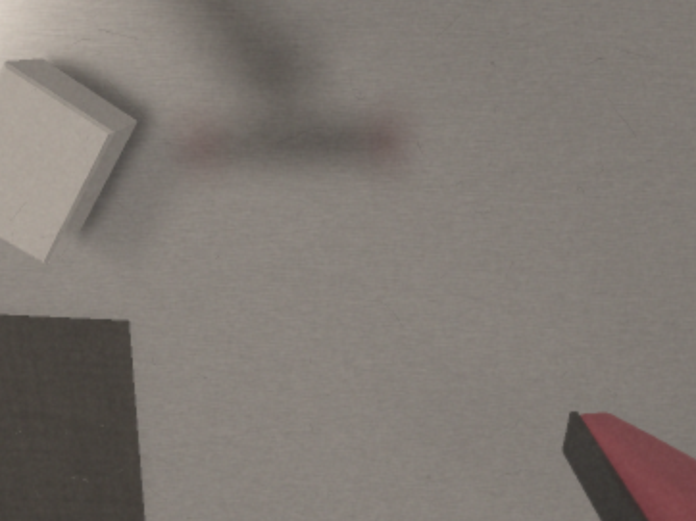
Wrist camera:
left-right and up-down from the gripper axis to the block at (39, 158) (millimetres; count right and down as positive): (-85, -26)
forward reach from fingertips to the block at (39, 158) (millimetres): 118
the surface at (412, 323) offset from fingertips along pointing direction (millimetres): 152
fingers to the surface at (437, 404) forward along the gripper's pointing direction (millimetres): 151
the surface at (437, 404) left/right of gripper: right
